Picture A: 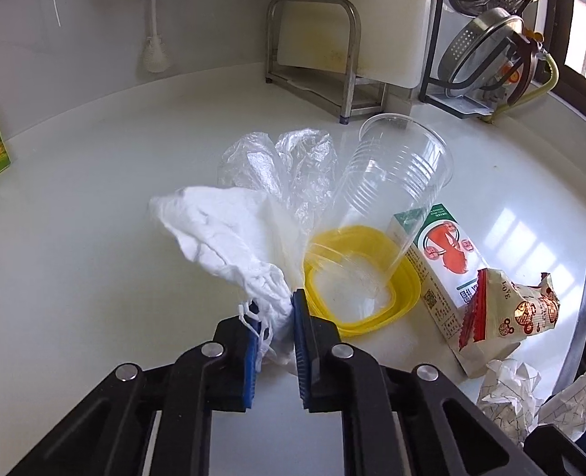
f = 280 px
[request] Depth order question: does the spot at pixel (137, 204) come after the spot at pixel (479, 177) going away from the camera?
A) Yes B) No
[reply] B
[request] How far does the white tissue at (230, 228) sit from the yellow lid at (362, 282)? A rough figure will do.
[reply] 4 inches.
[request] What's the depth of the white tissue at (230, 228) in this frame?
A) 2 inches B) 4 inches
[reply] B
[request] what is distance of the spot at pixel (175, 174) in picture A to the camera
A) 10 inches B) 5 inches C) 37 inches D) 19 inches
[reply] A
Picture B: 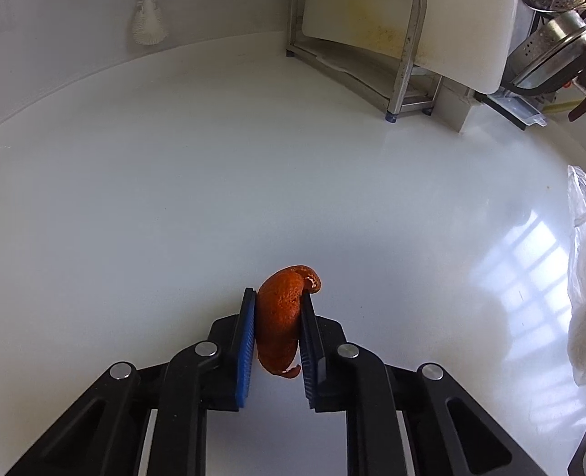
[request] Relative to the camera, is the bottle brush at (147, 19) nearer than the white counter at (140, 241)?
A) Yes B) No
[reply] B
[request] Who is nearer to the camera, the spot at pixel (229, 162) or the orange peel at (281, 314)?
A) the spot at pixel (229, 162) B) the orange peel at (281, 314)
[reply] B
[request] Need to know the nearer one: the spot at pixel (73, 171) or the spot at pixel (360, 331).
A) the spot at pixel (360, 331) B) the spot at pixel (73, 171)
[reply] A
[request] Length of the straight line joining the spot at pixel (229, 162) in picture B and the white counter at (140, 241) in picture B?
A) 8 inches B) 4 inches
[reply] B
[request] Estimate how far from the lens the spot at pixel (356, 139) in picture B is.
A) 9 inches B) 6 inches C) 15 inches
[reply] A
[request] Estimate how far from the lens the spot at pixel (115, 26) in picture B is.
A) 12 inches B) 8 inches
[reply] B
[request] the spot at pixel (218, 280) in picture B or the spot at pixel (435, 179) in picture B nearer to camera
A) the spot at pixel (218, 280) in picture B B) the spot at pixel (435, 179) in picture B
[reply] A
